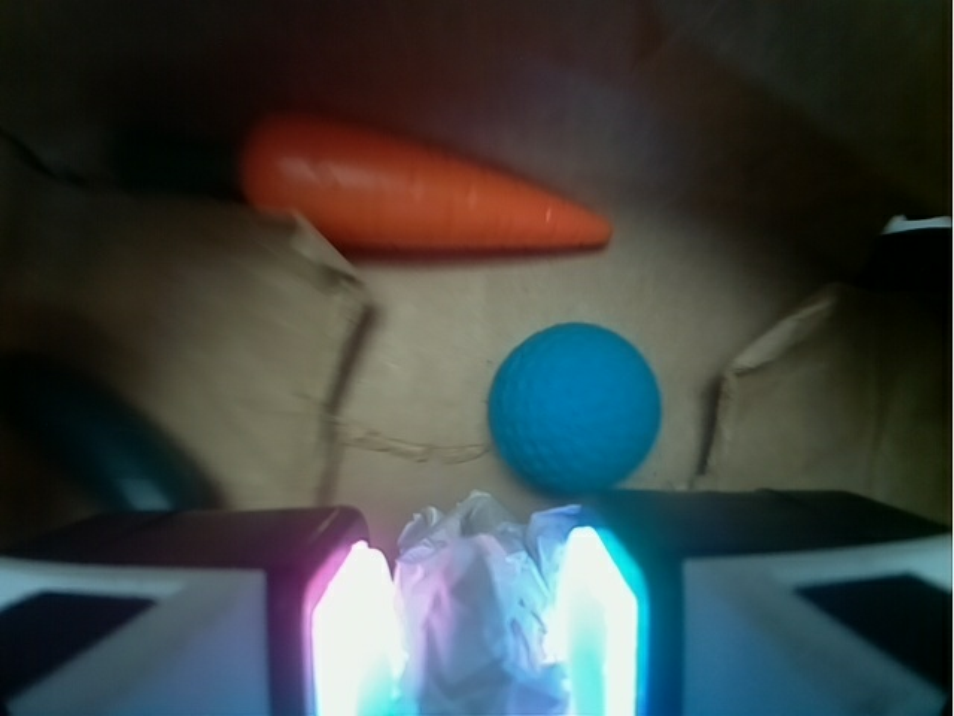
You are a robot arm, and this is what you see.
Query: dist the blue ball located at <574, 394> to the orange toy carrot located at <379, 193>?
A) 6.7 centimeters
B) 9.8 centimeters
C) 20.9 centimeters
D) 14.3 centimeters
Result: A) 6.7 centimeters
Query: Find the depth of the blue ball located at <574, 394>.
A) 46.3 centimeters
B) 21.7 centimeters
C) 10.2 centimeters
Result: C) 10.2 centimeters
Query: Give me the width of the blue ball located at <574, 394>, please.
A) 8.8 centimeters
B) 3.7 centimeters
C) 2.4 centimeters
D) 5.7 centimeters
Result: B) 3.7 centimeters
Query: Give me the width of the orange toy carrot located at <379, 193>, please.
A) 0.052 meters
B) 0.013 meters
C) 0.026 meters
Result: C) 0.026 meters
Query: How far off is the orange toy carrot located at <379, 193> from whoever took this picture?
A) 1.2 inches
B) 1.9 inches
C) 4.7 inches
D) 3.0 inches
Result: C) 4.7 inches
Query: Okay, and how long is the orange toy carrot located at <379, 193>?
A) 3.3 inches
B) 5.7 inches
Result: A) 3.3 inches
